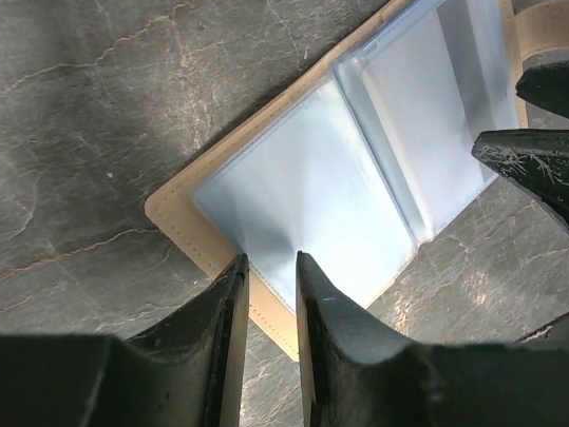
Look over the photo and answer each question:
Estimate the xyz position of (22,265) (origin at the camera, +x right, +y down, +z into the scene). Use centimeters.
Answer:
(-7.6, 1.5, 11.7)

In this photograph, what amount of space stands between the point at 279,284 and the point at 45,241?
0.082m

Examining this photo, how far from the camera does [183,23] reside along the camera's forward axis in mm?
114

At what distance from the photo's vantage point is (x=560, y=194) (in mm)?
149

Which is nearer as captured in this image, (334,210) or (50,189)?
(50,189)

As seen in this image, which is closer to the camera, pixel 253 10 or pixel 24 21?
pixel 24 21

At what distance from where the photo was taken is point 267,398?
0.192 m

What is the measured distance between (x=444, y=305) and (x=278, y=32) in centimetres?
17.8

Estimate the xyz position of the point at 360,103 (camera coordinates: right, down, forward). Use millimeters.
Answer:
(26, -38, 145)

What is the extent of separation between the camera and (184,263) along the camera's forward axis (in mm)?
143

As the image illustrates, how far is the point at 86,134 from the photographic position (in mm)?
112

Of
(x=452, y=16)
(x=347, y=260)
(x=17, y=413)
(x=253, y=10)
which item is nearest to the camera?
(x=17, y=413)

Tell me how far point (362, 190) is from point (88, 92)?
101 mm

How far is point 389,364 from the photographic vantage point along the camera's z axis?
39mm

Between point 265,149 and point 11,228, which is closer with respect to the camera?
point 11,228

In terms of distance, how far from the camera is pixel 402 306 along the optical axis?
0.705 feet

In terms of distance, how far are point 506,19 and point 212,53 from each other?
124 mm

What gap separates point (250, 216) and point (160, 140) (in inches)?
1.58

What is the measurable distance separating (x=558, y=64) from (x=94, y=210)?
174mm

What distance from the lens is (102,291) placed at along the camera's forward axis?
13.2 centimetres

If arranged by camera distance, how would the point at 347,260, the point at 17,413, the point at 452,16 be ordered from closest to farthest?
the point at 17,413 → the point at 452,16 → the point at 347,260

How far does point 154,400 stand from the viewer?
43mm

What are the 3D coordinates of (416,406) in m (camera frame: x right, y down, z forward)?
(0.010, 0.015, 0.032)
